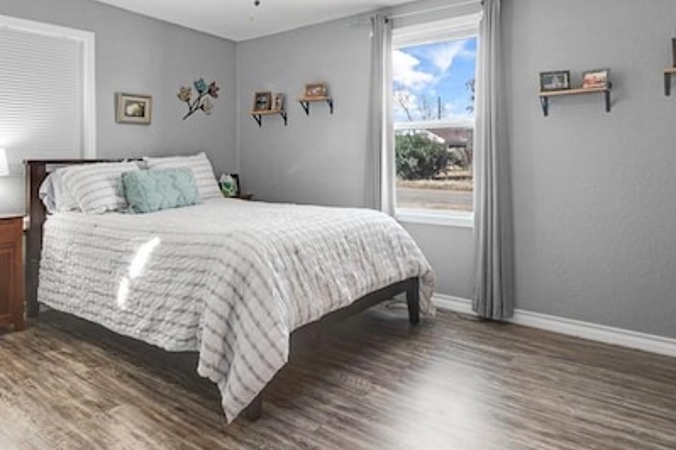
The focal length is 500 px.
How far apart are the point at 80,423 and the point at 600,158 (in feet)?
11.3

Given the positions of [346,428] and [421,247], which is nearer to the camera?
[346,428]

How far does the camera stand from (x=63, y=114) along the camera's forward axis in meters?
3.77

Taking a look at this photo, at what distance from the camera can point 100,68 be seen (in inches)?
156

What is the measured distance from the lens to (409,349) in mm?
3291

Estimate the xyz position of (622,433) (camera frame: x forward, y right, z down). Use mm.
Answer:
(2404, 1222, 900)

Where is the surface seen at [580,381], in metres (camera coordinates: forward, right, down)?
(2.93, 1.29, 0.83)

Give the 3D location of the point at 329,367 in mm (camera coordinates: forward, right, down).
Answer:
(2965, -65, 818)

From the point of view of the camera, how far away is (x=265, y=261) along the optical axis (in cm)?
240

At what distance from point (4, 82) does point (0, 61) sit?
147 mm

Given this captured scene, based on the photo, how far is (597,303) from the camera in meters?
3.57

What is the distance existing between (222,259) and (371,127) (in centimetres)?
229

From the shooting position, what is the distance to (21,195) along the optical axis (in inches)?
140

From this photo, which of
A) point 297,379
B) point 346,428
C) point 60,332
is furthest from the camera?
point 60,332

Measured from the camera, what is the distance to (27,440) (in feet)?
6.80

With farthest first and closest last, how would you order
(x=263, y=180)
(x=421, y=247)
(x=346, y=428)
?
(x=263, y=180) → (x=421, y=247) → (x=346, y=428)

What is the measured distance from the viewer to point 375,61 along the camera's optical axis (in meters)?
4.19

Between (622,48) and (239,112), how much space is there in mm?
3532

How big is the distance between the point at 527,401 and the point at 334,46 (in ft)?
10.7

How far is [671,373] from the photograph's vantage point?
121 inches

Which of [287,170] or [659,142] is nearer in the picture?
[659,142]

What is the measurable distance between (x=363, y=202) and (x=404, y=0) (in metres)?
1.72

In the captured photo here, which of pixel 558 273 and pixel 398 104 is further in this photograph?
pixel 398 104
